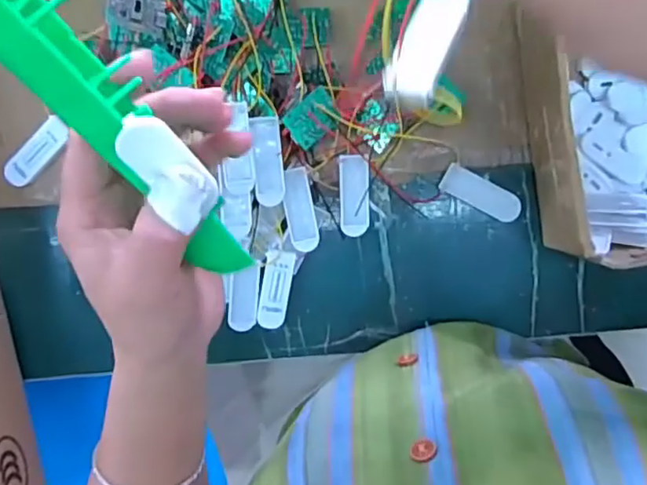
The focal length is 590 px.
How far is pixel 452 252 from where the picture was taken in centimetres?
42.5

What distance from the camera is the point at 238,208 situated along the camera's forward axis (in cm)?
39.0

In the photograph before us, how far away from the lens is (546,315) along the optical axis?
1.386 feet

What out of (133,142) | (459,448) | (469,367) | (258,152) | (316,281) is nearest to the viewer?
(133,142)

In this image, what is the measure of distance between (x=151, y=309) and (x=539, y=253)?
289mm

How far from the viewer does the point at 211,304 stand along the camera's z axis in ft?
0.922

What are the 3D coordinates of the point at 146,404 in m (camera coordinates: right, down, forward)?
(-0.083, 0.076, 0.278)

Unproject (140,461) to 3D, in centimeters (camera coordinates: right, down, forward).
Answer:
(-9.2, 11.0, 29.8)

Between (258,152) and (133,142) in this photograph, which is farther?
(258,152)

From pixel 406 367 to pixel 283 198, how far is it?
138 millimetres

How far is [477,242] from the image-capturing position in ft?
1.387

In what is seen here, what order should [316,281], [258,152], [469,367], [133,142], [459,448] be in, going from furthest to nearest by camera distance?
[316,281] → [258,152] → [469,367] → [459,448] → [133,142]

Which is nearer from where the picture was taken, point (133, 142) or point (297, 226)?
point (133, 142)

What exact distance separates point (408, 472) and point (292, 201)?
7.82 inches

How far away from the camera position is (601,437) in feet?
0.815

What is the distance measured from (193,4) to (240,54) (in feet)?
0.171

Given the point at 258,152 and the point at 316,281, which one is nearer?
the point at 258,152

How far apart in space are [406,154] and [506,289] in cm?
12.0

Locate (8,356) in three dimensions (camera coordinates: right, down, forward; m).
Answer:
(-0.227, 0.082, 0.425)

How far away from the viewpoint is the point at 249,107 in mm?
393

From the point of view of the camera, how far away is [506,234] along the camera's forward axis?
420 mm

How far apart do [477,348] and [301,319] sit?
12.6cm

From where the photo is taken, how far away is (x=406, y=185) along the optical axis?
41.8 cm
